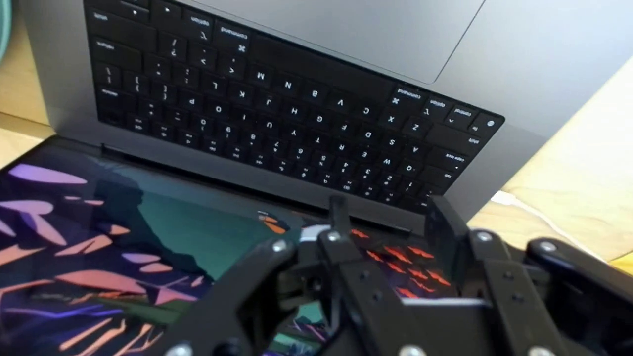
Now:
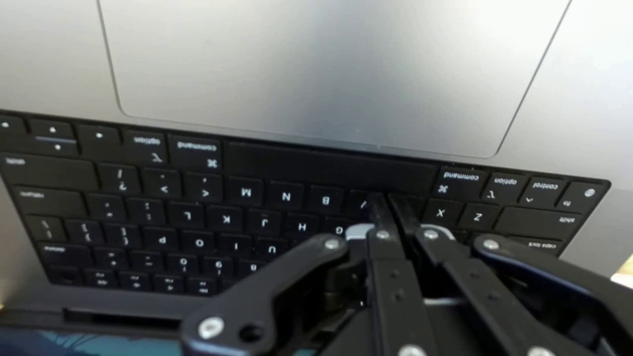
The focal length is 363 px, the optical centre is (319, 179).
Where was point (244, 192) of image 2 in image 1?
[259, 75]
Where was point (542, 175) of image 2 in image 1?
[462, 104]
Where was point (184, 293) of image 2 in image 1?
[198, 148]
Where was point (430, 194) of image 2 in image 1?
[387, 103]
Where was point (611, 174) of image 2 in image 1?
[506, 112]
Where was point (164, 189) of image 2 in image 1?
[203, 61]
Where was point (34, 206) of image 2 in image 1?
[104, 55]
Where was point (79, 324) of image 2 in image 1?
[114, 157]
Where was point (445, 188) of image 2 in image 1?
[397, 100]
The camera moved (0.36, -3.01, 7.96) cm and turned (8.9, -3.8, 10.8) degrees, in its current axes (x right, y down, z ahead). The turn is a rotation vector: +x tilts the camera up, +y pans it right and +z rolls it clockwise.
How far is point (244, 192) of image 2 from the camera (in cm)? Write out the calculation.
Match in image 1: (259, 75)
Lens distortion: small
Corrected for the turn = (259, 75) rotated by (-8.9, 3.8, -10.8) degrees = (272, 144)
Disparity in y = 144 - 192 = -48 px
Pixels from centre = 144 - 179 = -35 px
Depth = (focal length * move down - pixels from centre * move ahead) / disparity = (363 * (-3.01) - (-35) * 7.96) / (-48) = (-1092.63 - (-278.6)) / (-48) = -814.03 / (-48) = 17.0 cm
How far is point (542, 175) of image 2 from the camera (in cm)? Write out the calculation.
Match in image 1: (462, 104)
Lens distortion: small
Corrected for the turn = (462, 104) rotated by (-8.9, 3.8, -10.8) degrees = (475, 132)
Disparity in x = 475 - 542 = -67 px
Pixels from centre = 475 - 319 = 156 px
Depth = (focal length * move right - pixels from centre * move ahead) / disparity = (363 * 0.36 - 156 * 7.96) / (-67) = (130.68 - 1241.76) / (-67) = -1111.08 / (-67) = 16.6 cm
